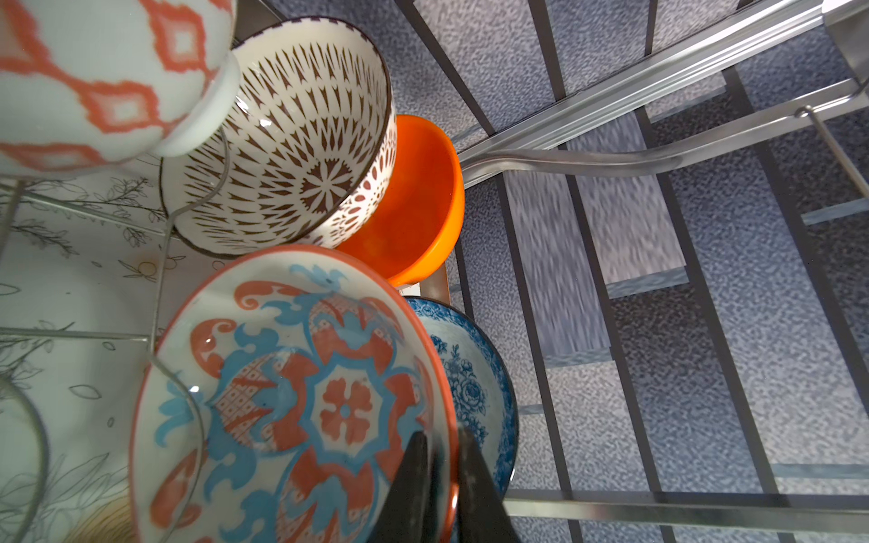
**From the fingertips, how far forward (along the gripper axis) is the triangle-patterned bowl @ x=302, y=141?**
About 0.13 metres along the axis.

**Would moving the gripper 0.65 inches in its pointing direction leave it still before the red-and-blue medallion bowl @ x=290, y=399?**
yes

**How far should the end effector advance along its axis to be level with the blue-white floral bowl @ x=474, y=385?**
About 0.07 metres, forward only.

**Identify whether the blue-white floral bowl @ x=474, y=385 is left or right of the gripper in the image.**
I'd say right.

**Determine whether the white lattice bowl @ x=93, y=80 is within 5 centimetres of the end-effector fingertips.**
no

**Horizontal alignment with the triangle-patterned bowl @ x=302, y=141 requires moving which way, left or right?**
left

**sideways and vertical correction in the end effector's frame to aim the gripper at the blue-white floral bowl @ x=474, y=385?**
To line the gripper up with the blue-white floral bowl @ x=474, y=385 in its own frame, it should move 0.02 metres right and 0.05 metres down.

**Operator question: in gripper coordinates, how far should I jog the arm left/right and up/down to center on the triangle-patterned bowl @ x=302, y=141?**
Move the gripper 0.08 metres left and 0.07 metres up.

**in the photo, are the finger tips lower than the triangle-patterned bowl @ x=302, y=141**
Yes.

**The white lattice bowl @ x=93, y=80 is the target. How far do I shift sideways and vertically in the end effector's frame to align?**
The alignment correction needed for the white lattice bowl @ x=93, y=80 in the gripper's own frame is 0.07 metres left and 0.09 metres up.

